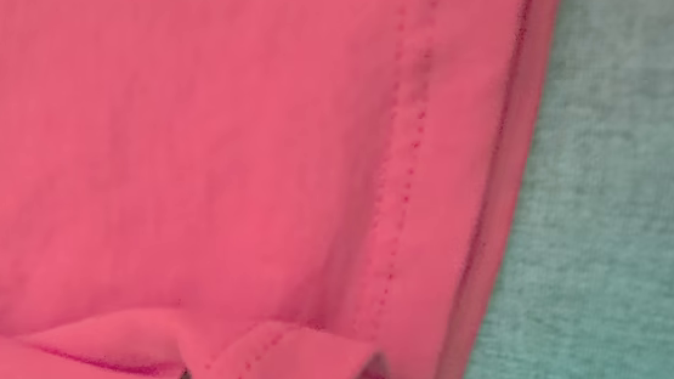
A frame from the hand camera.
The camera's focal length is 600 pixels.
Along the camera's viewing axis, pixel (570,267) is 4.2 inches out.
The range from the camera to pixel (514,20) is 4.2 inches.
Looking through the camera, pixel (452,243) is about 4.3 inches away.
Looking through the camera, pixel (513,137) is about 4.3 inches away.
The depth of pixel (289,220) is 4.6 inches.
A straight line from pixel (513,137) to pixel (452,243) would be 0.8 inches long.
